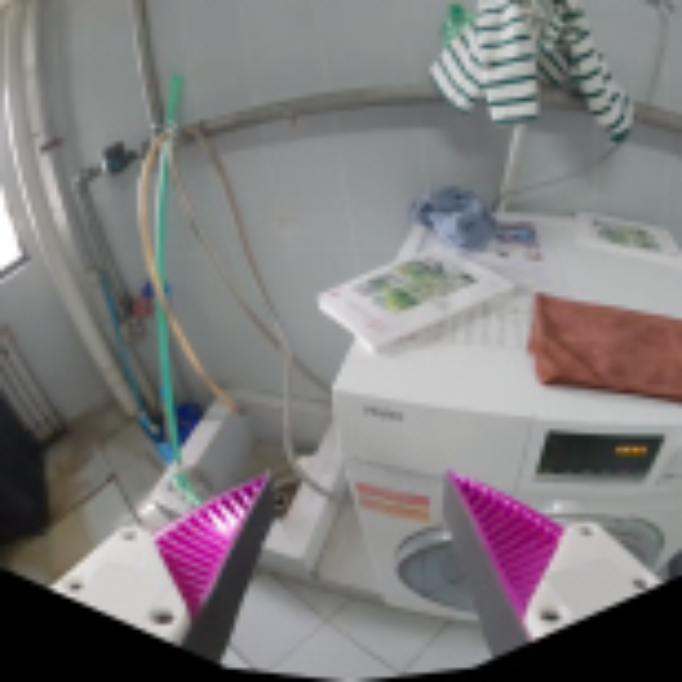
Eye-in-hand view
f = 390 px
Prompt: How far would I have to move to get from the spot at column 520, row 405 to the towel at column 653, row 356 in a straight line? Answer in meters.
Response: 0.183

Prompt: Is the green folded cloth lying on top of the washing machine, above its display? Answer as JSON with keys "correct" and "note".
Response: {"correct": false, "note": "The folded cloth above the display is reddish-brown, not green."}

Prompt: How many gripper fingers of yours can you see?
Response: I can see two gripper fingers.

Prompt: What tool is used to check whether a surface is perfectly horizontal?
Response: A spirit level

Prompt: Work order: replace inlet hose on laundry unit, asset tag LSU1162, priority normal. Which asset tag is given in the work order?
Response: LSU1162

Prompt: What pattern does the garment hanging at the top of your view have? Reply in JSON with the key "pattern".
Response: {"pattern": "stripes"}

